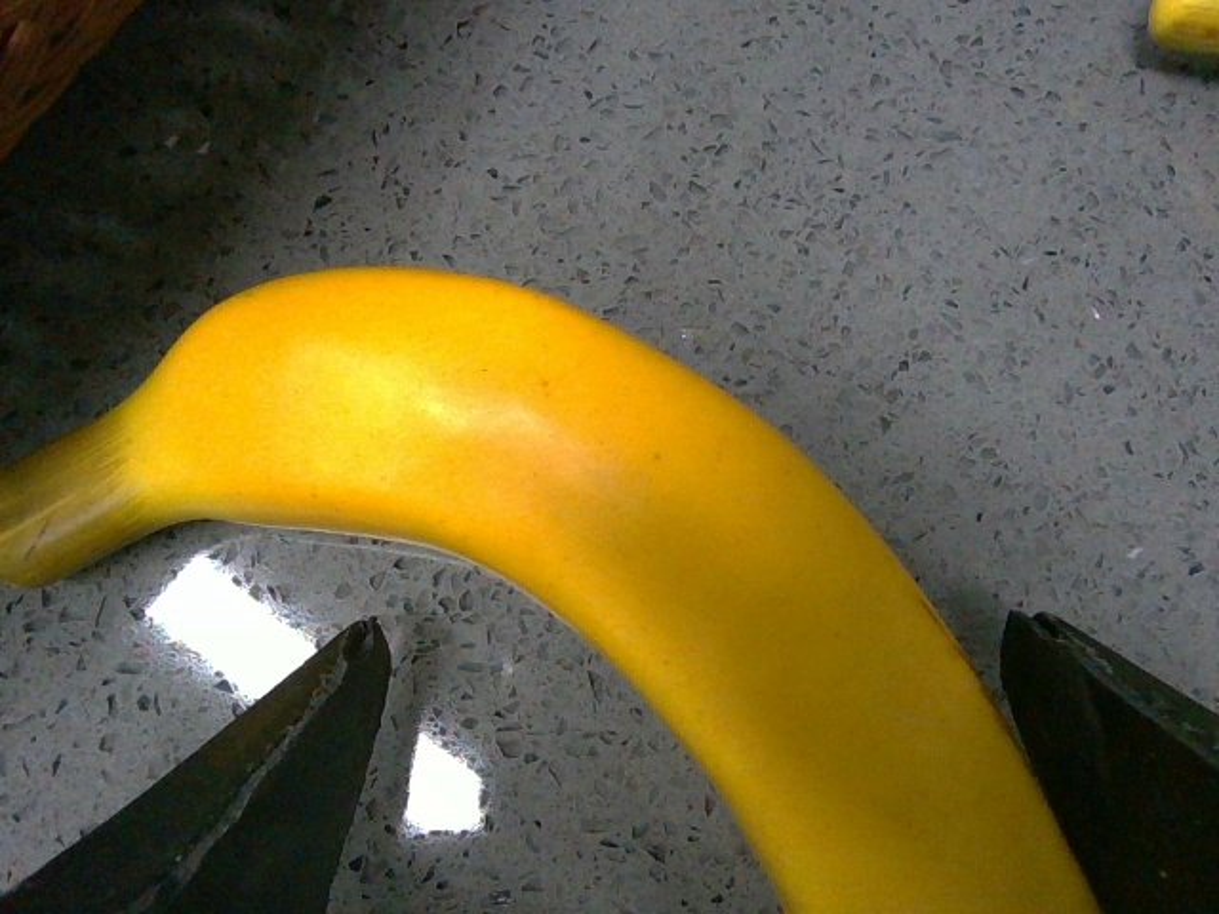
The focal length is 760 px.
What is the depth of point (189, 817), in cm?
6.5
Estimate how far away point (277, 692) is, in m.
0.082
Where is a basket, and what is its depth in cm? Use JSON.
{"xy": [48, 37], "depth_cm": 11.1}
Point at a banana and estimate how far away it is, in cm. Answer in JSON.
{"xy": [467, 417], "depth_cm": 8.3}
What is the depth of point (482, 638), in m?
0.118
